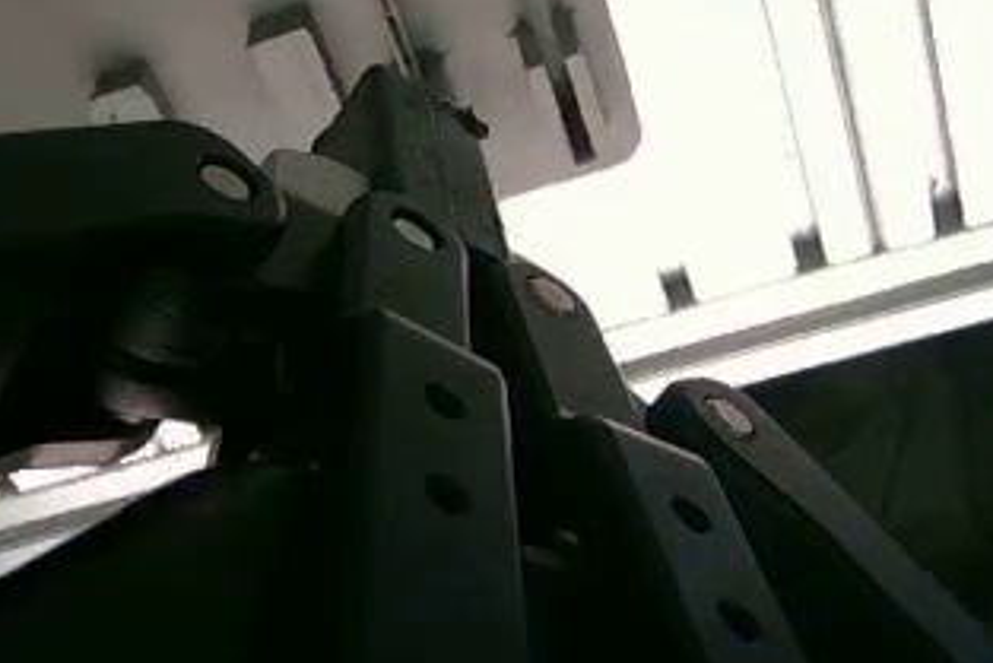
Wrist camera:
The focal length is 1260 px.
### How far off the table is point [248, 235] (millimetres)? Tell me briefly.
Its height is 218 millimetres.

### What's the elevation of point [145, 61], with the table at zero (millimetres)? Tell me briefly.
It's 0 millimetres up.

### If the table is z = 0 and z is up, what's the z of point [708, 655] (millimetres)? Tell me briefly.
It's 260 millimetres up.

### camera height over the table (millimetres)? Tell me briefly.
The camera is at 313 millimetres.

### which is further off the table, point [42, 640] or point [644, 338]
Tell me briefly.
It's point [42, 640].

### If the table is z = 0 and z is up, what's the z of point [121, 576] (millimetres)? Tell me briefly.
It's 259 millimetres up.

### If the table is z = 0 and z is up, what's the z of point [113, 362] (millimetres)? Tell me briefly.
Its height is 226 millimetres.

